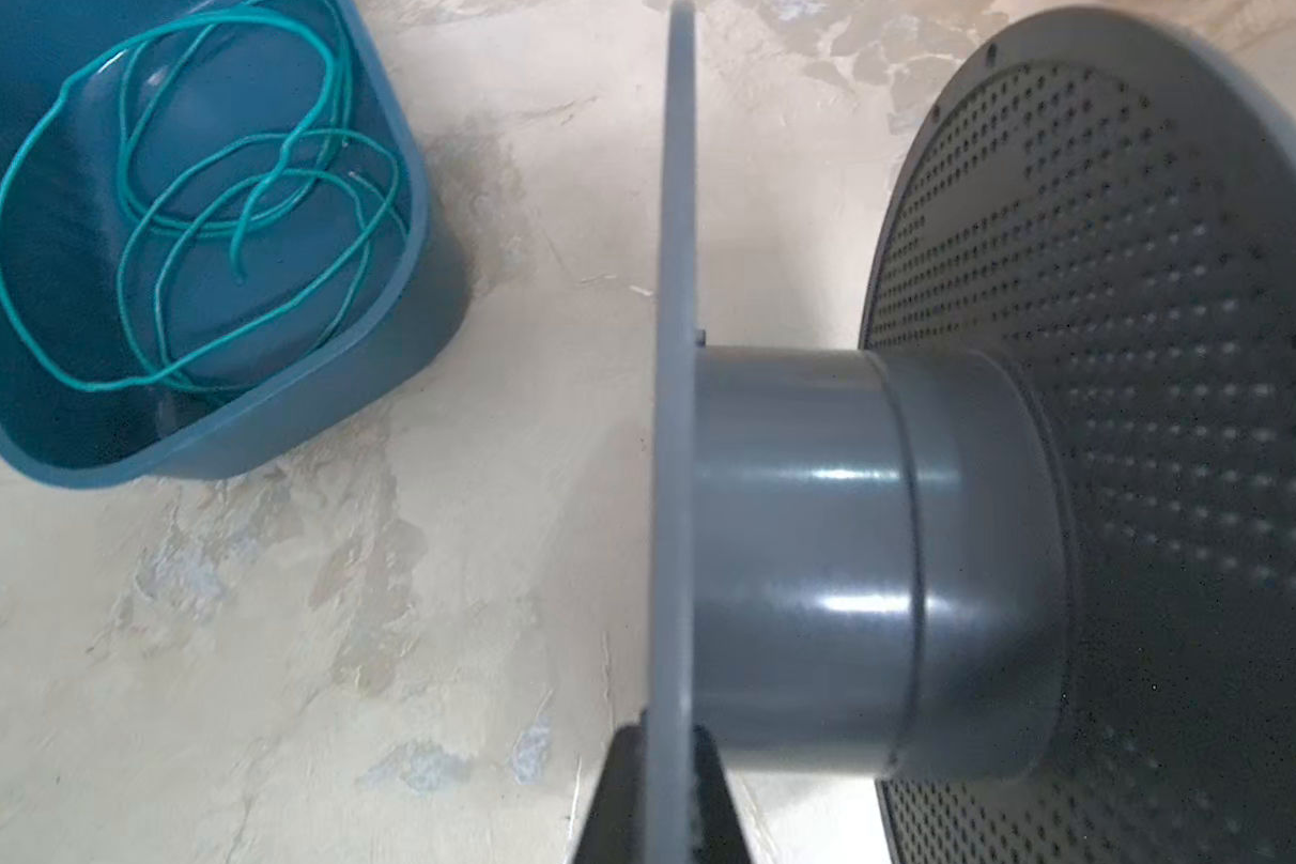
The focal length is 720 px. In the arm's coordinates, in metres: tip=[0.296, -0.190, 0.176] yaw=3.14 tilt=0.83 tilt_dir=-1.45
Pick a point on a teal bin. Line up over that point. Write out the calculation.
Teal bin: pixel (417, 341)
Going straight down, the gripper lands at: (725, 695)
Gap right in the picture ≈ -0.106 m
Gap up in the picture ≈ 0.113 m
Picture right, in the arm's axes = (cos(yaw), sin(yaw)) = (cos(3.14), sin(3.14)) = (-1.000, 0.002)
Picture up, in the arm's axes = (-sin(yaw), cos(yaw)) = (-0.002, -1.000)
Move = gap right * picture right + gap up * picture up = -0.106 * (-1.000, 0.002) + 0.113 * (-0.002, -1.000) = (0.106, -0.113) m
Goal = tip + move = (0.296, -0.190) + (0.106, -0.113) = (0.402, -0.303) m
Length of the move = sqrt(0.106^2 + (-0.113)^2) = 0.155 m
Lined up before moving (within 0.02 m)? 0.155 >= 0.02, so no
